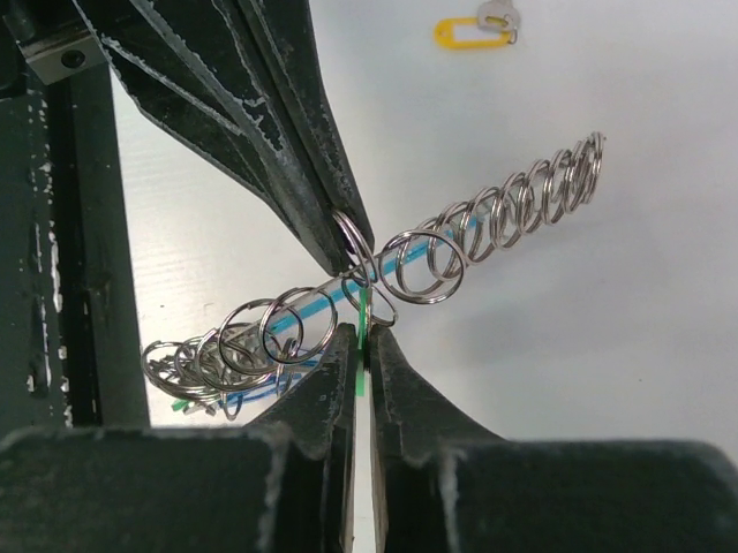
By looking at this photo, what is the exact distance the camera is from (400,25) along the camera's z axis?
12.51 inches

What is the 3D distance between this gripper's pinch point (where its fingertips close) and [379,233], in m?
0.144

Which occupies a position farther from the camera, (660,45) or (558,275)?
(660,45)

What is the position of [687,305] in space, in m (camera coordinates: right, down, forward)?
(0.179, 0.017, 0.276)

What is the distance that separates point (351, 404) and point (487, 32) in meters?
0.299

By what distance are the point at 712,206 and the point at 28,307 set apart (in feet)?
1.307

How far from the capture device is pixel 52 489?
0.102 ft

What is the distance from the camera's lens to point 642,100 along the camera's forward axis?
30.5cm

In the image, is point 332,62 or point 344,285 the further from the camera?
point 332,62

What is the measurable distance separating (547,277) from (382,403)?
0.218m

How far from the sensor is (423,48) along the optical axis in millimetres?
314

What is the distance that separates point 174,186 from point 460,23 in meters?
0.207

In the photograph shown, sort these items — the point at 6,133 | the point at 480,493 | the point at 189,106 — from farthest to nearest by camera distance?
1. the point at 6,133
2. the point at 189,106
3. the point at 480,493

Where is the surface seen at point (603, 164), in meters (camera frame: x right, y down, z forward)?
(0.141, -0.067, 0.295)

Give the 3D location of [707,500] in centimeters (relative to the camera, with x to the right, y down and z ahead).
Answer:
(2.1, 1.4, 3.1)

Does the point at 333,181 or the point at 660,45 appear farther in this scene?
the point at 660,45

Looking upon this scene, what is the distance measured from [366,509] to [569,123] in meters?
0.285

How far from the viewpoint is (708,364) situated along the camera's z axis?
269mm

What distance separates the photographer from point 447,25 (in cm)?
31.7

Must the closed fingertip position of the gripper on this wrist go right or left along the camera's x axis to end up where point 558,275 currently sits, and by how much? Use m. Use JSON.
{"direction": "right", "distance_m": 0.109}

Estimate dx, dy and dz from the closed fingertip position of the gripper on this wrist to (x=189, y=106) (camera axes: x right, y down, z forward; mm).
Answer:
(-49, -65, -11)

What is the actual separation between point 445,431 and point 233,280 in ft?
0.746

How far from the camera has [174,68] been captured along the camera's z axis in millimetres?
117

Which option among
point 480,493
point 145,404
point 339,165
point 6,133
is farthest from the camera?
point 6,133

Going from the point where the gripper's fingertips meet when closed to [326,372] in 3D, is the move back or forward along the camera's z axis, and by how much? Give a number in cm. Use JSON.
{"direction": "back", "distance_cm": 4.7}

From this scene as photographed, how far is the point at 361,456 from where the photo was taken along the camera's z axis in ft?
0.245

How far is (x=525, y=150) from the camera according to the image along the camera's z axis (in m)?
0.298
